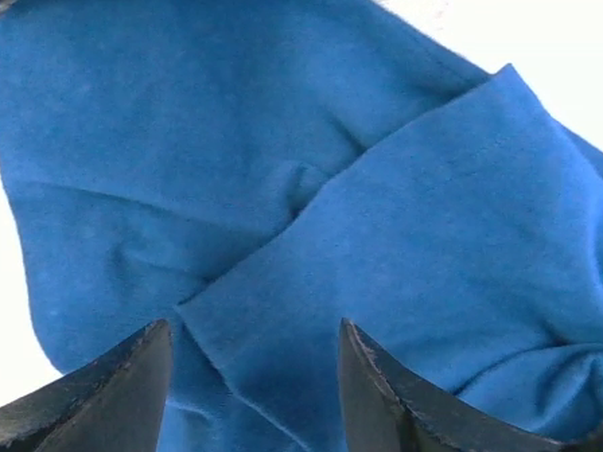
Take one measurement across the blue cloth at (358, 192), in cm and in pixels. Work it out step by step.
Physical size ≈ 17.4 cm
Opposite edges: (52, 361), (533, 96)
Apparent size = √((533 - 52)² + (361 - 96)²) = 549 px
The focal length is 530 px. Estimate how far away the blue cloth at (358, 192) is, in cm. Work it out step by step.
Depth = focal length × physical size / apparent size = 530 × 17.4 / 549 = 16.8 cm
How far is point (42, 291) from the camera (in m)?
0.16
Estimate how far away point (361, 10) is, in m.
0.17
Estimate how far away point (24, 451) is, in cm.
6.6
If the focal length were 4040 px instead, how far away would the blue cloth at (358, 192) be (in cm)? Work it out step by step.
Depth = focal length × physical size / apparent size = 4040 × 17.4 / 549 = 128.0 cm
